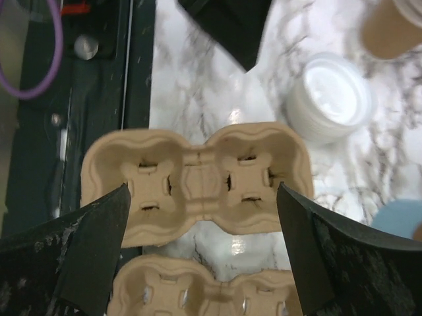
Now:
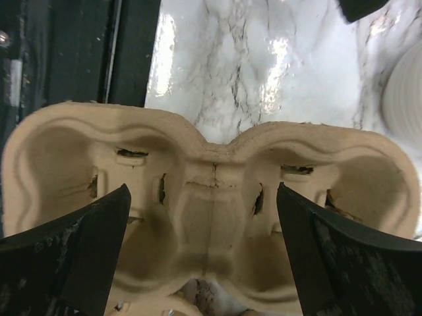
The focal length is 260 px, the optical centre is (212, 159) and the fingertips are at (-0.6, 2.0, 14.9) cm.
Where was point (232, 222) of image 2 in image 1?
[213, 179]
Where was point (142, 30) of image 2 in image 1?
[140, 104]
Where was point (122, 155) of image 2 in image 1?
[142, 167]
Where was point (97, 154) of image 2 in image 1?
[126, 170]
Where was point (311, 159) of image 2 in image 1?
[246, 140]
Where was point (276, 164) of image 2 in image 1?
[234, 157]
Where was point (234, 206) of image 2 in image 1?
[213, 171]
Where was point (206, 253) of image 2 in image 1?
[203, 202]
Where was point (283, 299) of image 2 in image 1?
[253, 223]
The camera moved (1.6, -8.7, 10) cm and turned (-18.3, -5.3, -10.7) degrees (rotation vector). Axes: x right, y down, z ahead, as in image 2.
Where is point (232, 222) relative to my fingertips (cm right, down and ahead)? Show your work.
Same point in image 1: (213, 179)
Lens distortion: small
With the camera's turn undone = (213, 179) rotated by (18.3, 5.3, 10.7) degrees = (242, 97)
Shift in y = 97 - 222 = -125 px
Pixels from centre = 97 - 159 = -62 px
Depth = (focal length * move down - pixels from centre * move ahead) / shift = (260 * (-8.7) - (-62) * 10) / (-125) = (-2262 - (-620)) / (-125) = -1642 / (-125) = 13.1 cm
Right of the camera = (x - centre x) * depth / focal length = (232 - 212) * 13.1 / 260 = 1.0 cm
Down from the camera = (y - centre y) * depth / focal length = (222 - 159) * 13.1 / 260 = 3.2 cm
Offset = (right, down, depth) - fingertips = (1.0, 3.2, 13.1) - (-0.6, 2.0, 14.9) = (1.6, 1.2, -1.8) cm
Between the fingers? yes
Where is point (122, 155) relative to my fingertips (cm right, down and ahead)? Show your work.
Same point in image 1: (142, 167)
Lens distortion: small
With the camera's turn undone = (142, 167) rotated by (18.3, 5.3, 10.7) degrees = (172, 71)
Shift in y = 71 - 155 = -84 px
Pixels from centre = 71 - 159 = -88 px
Depth = (focal length * move down - pixels from centre * move ahead) / shift = (260 * (-8.7) - (-88) * 10) / (-84) = (-2262 - (-880)) / (-84) = -1382 / (-84) = 16.5 cm
Right of the camera = (x - centre x) * depth / focal length = (122 - 212) * 16.5 / 260 = -5.7 cm
Down from the camera = (y - centre y) * depth / focal length = (155 - 159) * 16.5 / 260 = -0.3 cm
Offset = (right, down, depth) - fingertips = (-5.7, -0.3, 16.5) - (-0.6, 2.0, 14.9) = (-5.1, -2.3, 1.6) cm
Between the fingers? no
